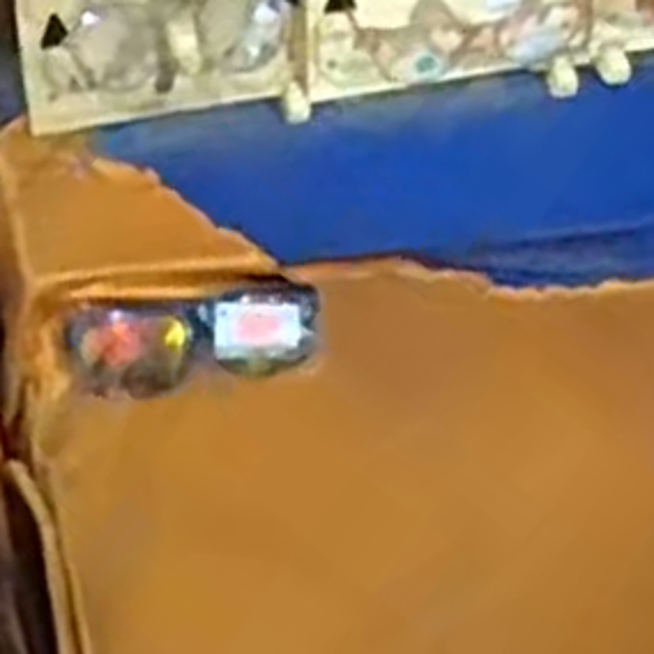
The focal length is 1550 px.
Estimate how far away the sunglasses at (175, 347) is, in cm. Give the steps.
Edge pixels: (65, 355), (319, 329)
True size: about 14.2 cm
Size in pixels = sqrt((319 - 65)^2 + (355 - 329)^2) = 255 px
Depth = focal length * true size / size in pixels = 1550 * 14.2 / 255 = 86.3 cm
